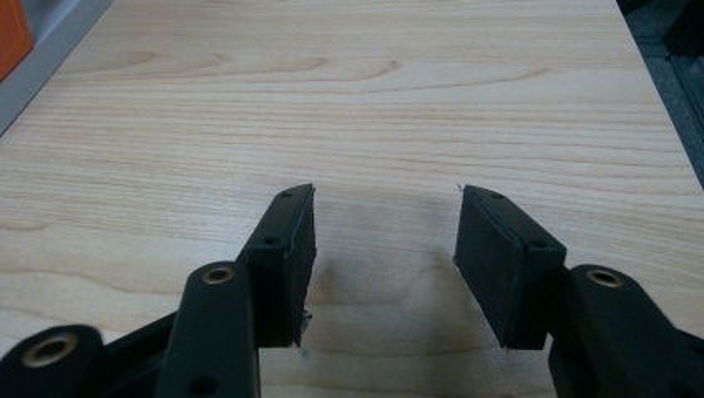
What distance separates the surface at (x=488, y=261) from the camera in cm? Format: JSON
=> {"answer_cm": 7.9}
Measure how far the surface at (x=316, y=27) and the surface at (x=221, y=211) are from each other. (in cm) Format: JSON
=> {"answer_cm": 10.9}
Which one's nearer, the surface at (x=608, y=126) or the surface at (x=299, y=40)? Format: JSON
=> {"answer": "surface at (x=608, y=126)"}
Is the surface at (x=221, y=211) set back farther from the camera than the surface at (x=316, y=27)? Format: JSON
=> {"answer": false}
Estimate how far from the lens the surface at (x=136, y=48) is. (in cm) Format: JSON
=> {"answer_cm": 17.9}
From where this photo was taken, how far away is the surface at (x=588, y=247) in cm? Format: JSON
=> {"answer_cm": 11.4}
